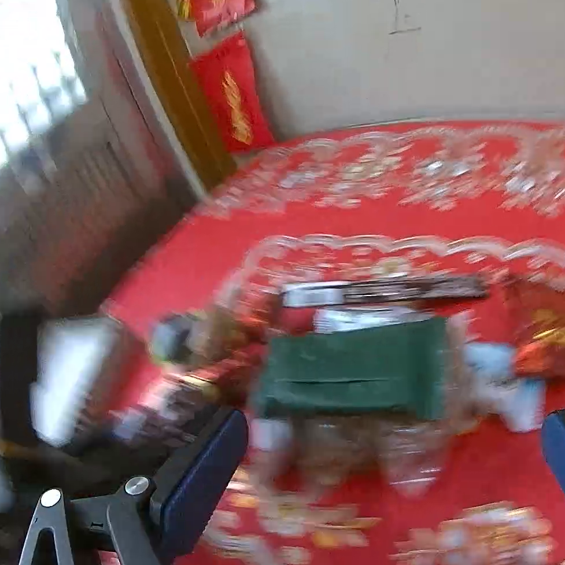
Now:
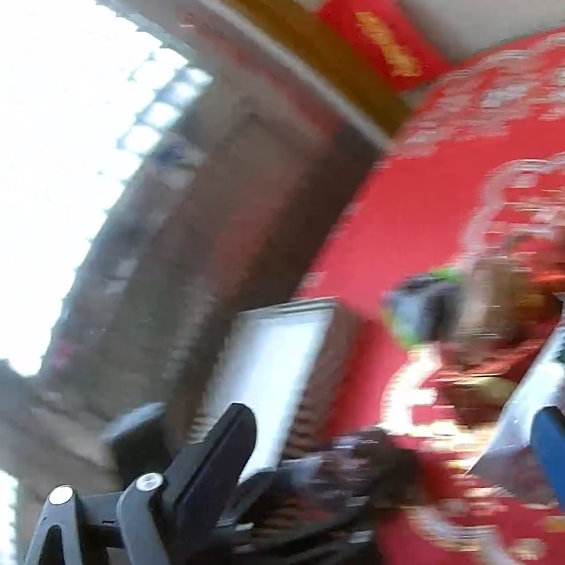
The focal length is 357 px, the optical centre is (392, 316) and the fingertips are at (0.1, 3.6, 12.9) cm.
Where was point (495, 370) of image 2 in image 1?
[206, 377]
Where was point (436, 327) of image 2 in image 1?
[178, 351]
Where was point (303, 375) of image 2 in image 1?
[87, 376]
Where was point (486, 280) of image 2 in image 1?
[211, 318]
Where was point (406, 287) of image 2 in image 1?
[169, 320]
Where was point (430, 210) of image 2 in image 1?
[206, 264]
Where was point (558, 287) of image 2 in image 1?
[254, 327]
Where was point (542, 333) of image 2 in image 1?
[240, 359]
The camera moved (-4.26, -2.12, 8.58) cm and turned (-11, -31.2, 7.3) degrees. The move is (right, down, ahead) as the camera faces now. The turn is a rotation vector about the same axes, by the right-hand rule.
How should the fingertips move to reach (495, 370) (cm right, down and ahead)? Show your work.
Same point in image 1: (206, 377)
Lens distortion: too large to triangulate
Depth ≈ 17.2 cm
Right of the camera ≈ 5.1 cm
Down from the camera ≈ 2.7 cm
From the fingertips = (right, down, depth) − fingertips = (5.1, 2.7, 17.2) − (0.1, 3.6, 12.9) = (5.0, -0.9, 4.3) cm
Between the fingers? no
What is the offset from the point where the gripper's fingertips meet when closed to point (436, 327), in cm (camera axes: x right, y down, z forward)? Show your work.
Same point in image 1: (178, 351)
Lens distortion: too large to triangulate
Depth ≈ 21.8 cm
Right of the camera = (x − centre x) × depth ÷ focal length = (436 − 392) × 21.8 ÷ 357 = 2.7 cm
Down from the camera = (y − centre y) × depth ÷ focal length = (327 − 316) × 21.8 ÷ 357 = 0.7 cm
From the fingertips = (right, down, depth) − fingertips = (2.7, 0.7, 21.8) − (0.1, 3.6, 12.9) = (2.6, -2.9, 8.9) cm
Between the fingers? no
